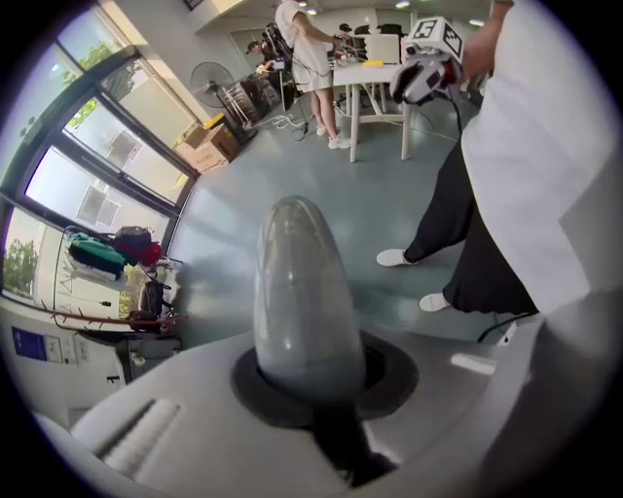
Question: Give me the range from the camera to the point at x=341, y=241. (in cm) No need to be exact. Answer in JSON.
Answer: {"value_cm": 105}

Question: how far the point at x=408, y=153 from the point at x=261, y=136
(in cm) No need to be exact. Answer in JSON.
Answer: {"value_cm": 199}

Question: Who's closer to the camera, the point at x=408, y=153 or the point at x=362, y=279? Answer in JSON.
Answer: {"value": "point at x=362, y=279"}

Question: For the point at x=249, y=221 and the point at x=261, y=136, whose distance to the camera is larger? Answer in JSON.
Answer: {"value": "point at x=261, y=136"}

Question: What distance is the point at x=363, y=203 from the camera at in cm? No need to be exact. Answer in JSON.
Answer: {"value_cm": 107}

